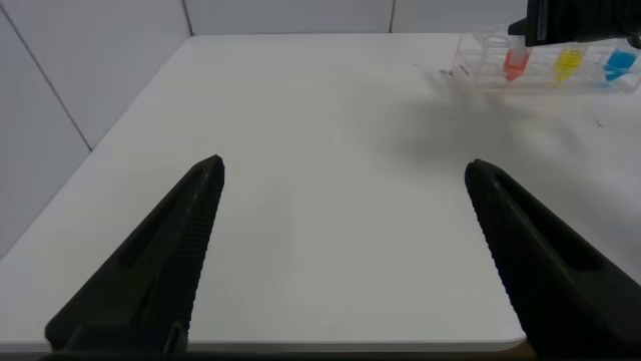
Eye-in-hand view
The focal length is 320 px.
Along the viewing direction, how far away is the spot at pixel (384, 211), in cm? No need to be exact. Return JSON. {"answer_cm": 30}
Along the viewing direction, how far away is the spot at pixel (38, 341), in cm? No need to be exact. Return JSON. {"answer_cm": 22}
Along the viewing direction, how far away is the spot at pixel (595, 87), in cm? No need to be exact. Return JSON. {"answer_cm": 45}
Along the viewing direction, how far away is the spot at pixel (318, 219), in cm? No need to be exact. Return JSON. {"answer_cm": 29}
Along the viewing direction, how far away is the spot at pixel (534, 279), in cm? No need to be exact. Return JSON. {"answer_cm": 8}
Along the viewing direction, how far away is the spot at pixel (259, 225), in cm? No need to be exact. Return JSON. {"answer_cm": 29}
